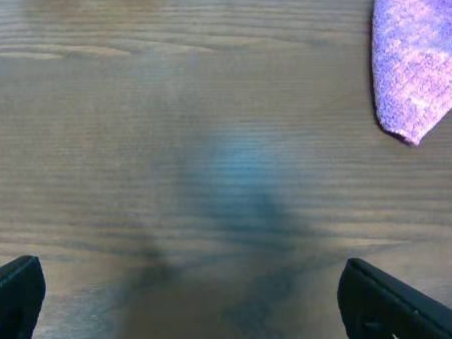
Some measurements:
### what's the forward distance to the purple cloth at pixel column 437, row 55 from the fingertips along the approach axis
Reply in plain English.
Roughly 209 millimetres.

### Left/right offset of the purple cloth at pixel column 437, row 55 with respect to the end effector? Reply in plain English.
That's 209 millimetres right.

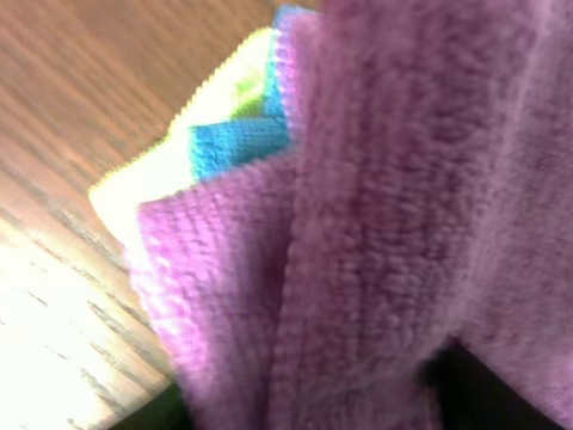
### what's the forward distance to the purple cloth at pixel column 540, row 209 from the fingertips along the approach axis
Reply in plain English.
Roughly 34 millimetres.

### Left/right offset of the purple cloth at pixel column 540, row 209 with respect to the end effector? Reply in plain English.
That's 61 millimetres right.

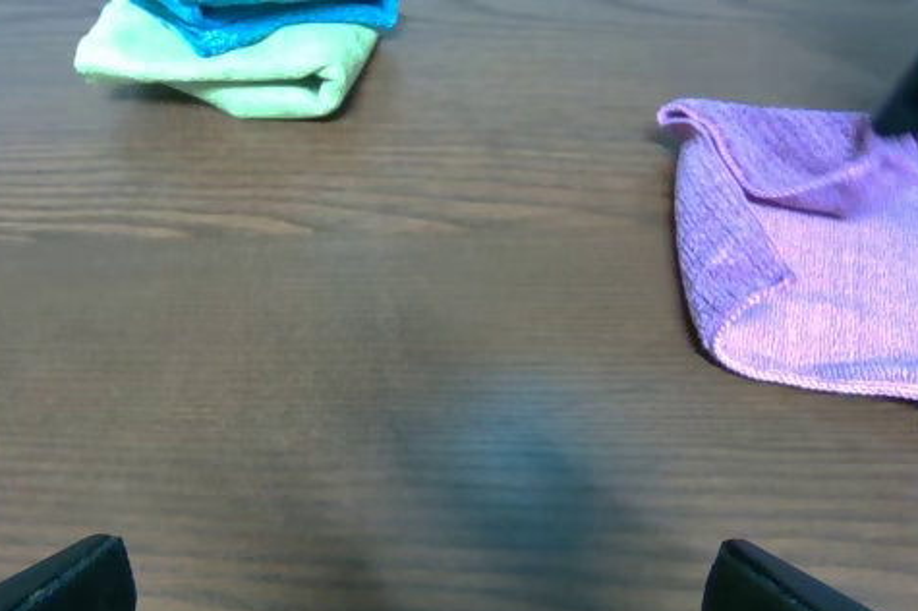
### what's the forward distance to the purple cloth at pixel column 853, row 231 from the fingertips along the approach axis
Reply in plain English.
Roughly 225 millimetres.

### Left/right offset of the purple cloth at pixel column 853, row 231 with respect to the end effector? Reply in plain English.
That's 213 millimetres right.

